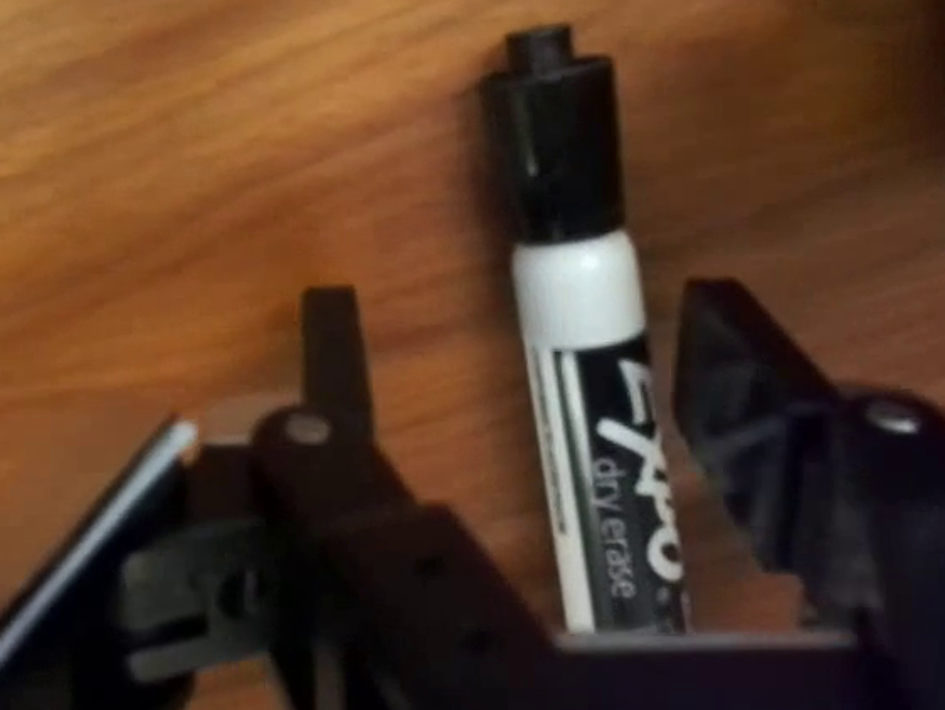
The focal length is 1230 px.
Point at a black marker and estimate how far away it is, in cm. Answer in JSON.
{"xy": [589, 317], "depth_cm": 15.4}
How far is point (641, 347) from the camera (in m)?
0.158
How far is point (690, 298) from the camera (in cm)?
16.0
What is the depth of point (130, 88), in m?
0.172
